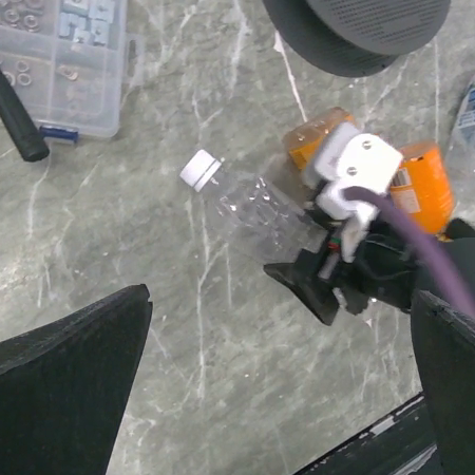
(1) Looking from the camera, should the label 'the black disc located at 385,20 is on the right of the orange bottle located at 302,139' be rejected?
Solution: No
(2) Is it wrong to say that the black disc sits left of the orange bottle located at 302,139 from the camera's point of view?
Solution: Yes
